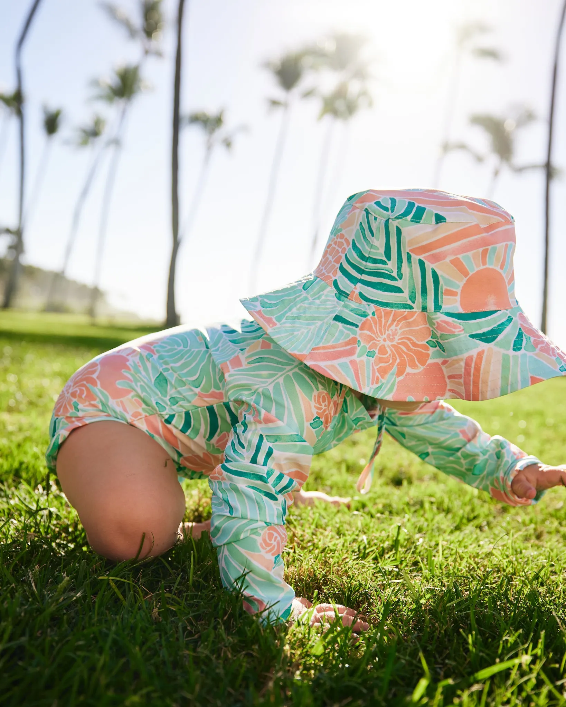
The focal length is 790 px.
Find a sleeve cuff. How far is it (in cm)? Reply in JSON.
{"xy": [512, 476], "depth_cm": 77.7}
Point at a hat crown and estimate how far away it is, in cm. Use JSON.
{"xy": [422, 252], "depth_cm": 65.5}
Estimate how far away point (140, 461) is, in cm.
68.5
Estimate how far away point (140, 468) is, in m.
0.681
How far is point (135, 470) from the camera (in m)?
0.677
